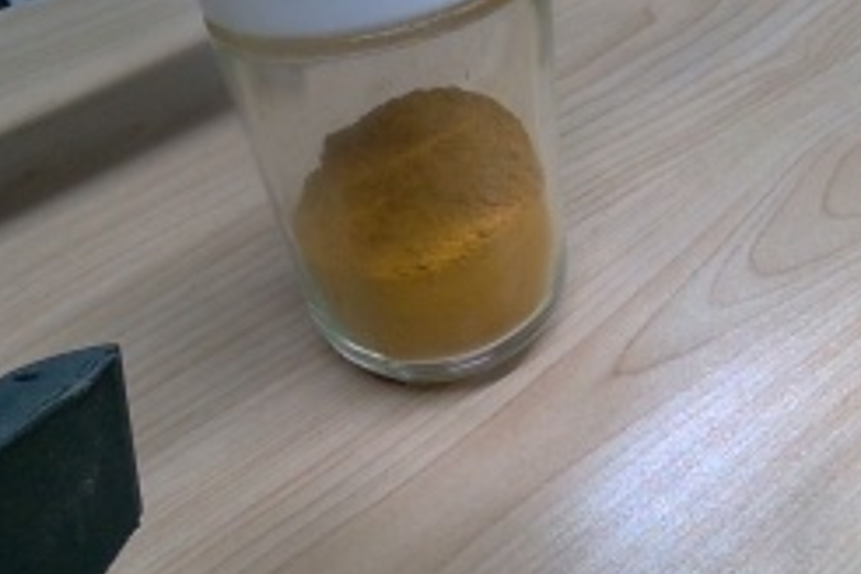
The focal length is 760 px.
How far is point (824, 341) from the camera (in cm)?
19.4
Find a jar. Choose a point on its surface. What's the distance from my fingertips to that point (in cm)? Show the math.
Where the fingertips would meet: at (491, 373), depth ~ 11.2 cm
Jar: at (376, 5), depth ~ 13.5 cm
Ahead = object depth - fingertip depth = 13.5 - 11.2 = 2.3 cm
Right of the fingertips ~ -1.8 cm
Down from the fingertips ~ -6.5 cm
Distance = sqrt(ahead**2 + right**2 + down**2) = sqrt(2.3**2 + (-1.8)**2 + (-6.5)**2) = 7.1 cm
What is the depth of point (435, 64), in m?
0.146
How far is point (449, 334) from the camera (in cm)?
18.7
